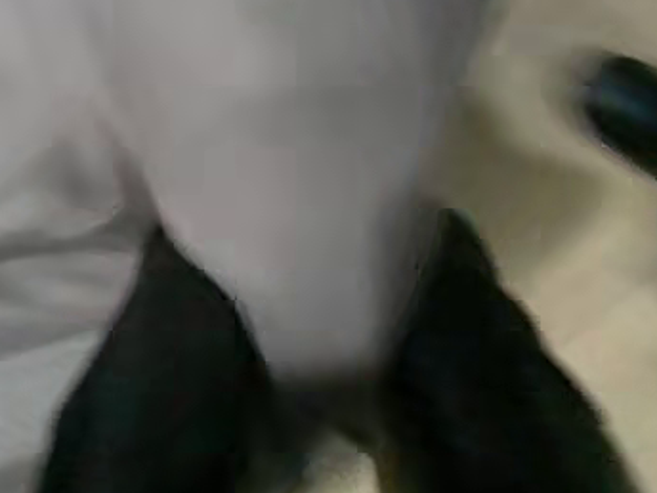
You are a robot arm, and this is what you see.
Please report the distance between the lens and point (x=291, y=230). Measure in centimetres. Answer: Somewhere near 6.2 cm.
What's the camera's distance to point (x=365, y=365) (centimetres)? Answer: It's 6.4 cm away.
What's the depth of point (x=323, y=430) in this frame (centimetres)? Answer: Depth: 6.4 cm.
